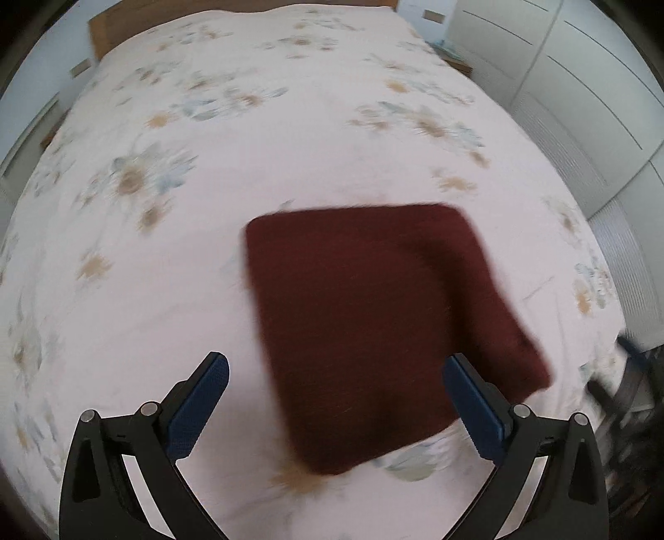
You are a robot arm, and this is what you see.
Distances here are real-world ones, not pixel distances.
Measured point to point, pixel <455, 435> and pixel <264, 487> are 0.21 m apart.
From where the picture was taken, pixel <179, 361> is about 0.22 m away.
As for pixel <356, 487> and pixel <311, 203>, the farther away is pixel <311, 203>.
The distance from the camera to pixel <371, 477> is 0.20 m.
